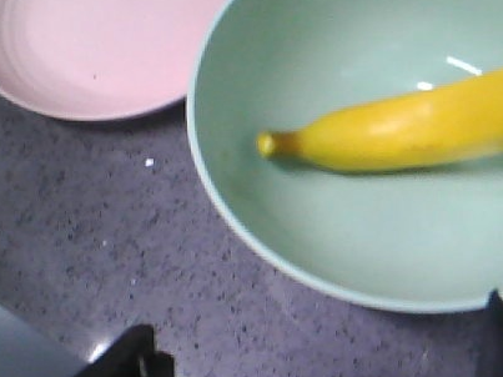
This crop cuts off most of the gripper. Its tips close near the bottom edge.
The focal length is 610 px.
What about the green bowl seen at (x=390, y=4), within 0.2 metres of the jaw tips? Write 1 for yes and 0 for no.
0
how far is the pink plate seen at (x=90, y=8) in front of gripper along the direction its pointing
about 32.1 centimetres
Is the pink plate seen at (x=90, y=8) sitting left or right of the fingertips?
left
